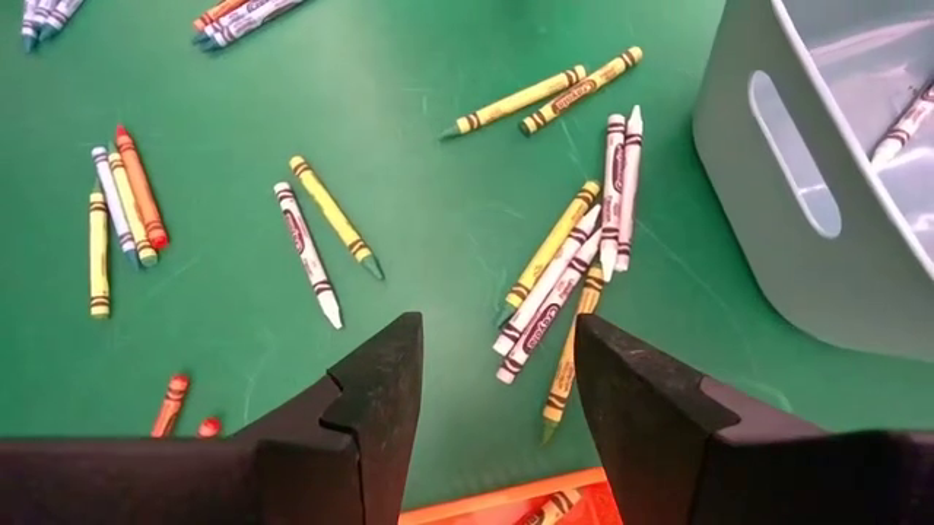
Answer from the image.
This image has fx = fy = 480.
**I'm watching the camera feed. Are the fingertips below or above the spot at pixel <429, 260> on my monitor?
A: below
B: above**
A

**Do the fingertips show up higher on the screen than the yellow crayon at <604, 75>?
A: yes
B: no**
B

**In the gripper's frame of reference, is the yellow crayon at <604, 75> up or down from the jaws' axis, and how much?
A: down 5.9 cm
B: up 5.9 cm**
B

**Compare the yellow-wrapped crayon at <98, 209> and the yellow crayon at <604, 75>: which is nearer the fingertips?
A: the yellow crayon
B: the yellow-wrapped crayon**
A

